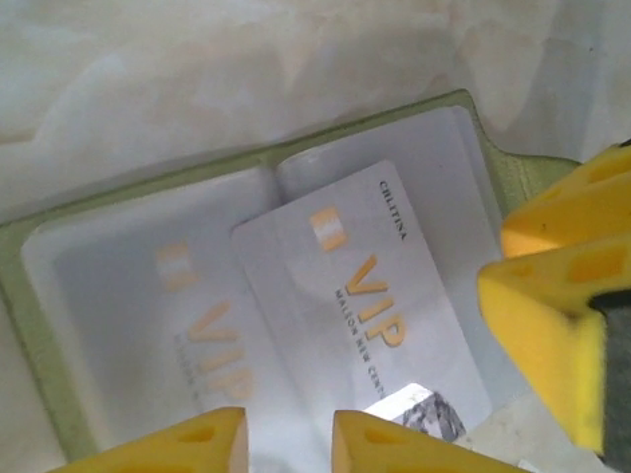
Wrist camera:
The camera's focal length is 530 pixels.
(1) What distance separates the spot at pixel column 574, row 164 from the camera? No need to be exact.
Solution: 0.20 m
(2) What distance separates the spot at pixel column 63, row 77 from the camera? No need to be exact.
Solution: 0.13 m
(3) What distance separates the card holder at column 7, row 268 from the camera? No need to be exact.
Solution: 0.12 m
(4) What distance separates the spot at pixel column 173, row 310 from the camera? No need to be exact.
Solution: 0.13 m
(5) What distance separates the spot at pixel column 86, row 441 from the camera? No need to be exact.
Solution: 0.13 m
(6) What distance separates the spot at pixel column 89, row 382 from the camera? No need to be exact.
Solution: 0.13 m
